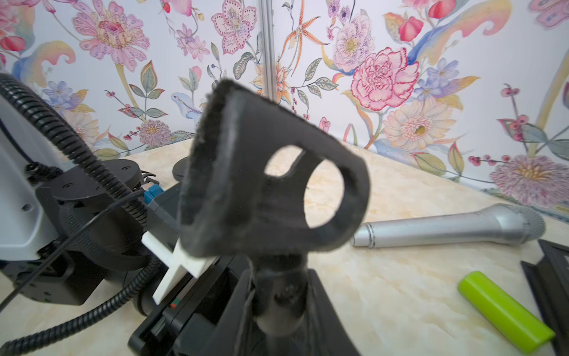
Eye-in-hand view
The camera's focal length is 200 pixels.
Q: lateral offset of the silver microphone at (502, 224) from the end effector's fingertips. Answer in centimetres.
28.0 centimetres to the right
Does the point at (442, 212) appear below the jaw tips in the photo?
no
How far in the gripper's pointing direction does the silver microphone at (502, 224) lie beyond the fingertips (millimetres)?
135 millimetres
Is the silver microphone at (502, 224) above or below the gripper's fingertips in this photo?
above
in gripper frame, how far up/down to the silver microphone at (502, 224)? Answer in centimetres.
8.0 centimetres down
